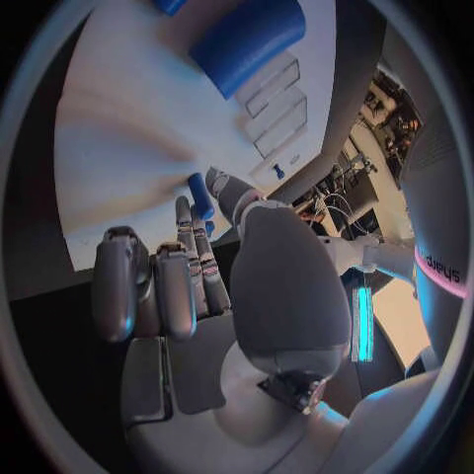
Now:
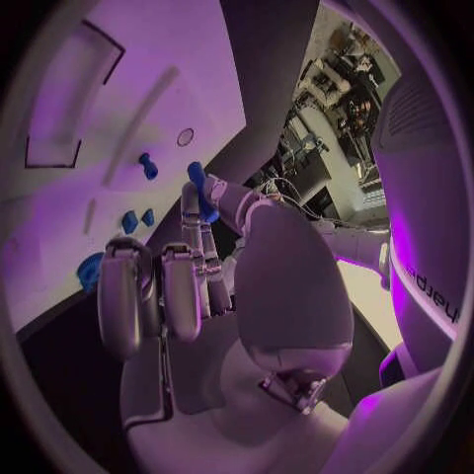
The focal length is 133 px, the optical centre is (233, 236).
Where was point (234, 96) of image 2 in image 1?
[320, 136]
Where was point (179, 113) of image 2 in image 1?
[297, 144]
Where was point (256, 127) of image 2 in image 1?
[324, 153]
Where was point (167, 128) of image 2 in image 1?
[290, 151]
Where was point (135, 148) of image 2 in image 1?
[276, 158]
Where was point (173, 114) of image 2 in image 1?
[295, 144]
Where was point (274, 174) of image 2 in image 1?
[325, 190]
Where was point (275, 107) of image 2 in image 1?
[337, 140]
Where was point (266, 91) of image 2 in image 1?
[335, 131]
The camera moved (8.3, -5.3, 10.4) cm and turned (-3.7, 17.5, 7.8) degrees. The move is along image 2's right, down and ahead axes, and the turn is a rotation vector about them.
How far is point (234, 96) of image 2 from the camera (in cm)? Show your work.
In image 1: (320, 136)
Lens distortion: too large to triangulate
Estimated depth ≈ 13.4 cm
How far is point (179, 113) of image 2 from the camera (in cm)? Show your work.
In image 1: (297, 144)
Lens distortion: too large to triangulate
Estimated depth ≈ 10.2 cm
